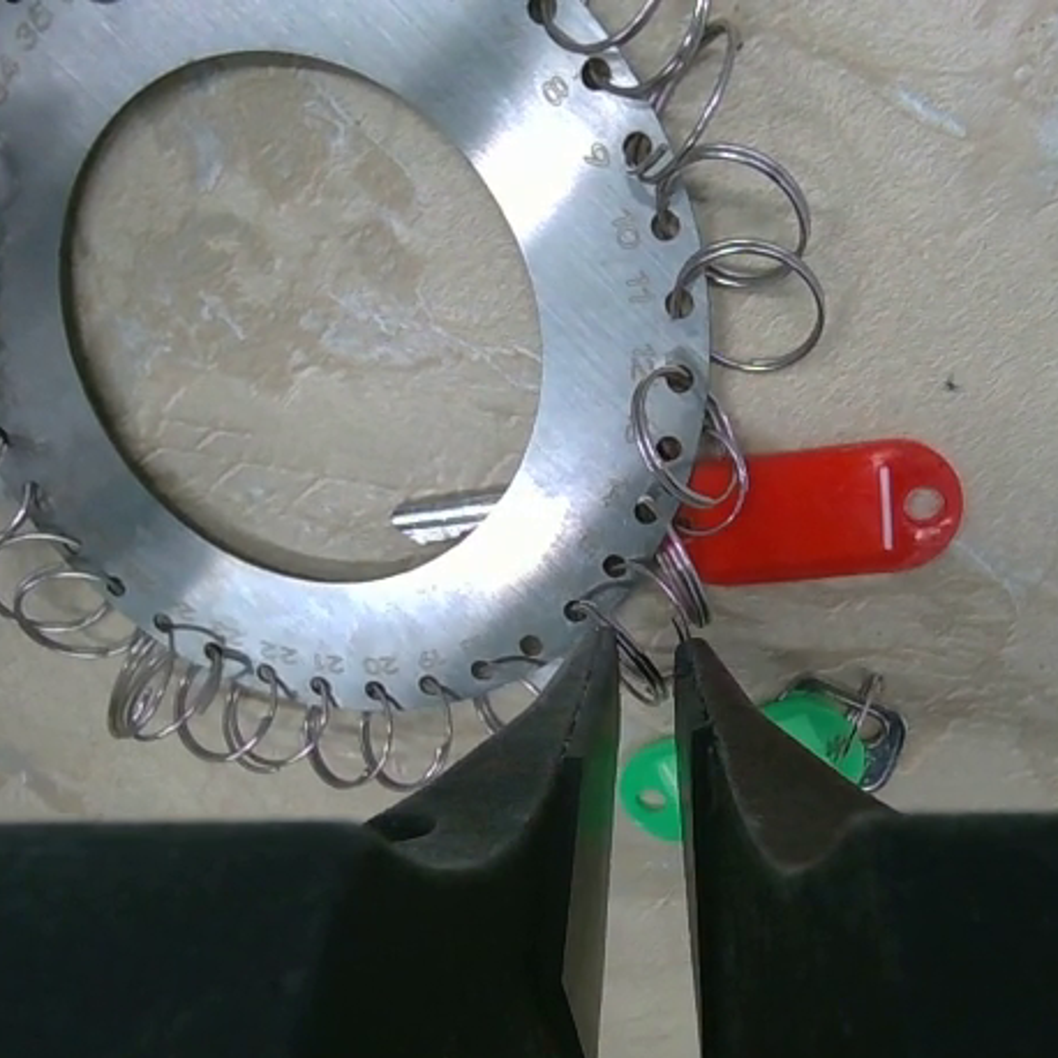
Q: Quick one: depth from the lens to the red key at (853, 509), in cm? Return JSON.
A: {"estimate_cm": 14.8}
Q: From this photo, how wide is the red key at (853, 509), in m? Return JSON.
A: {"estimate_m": 0.021}
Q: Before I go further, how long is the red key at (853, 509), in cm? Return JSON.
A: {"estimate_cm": 3.6}
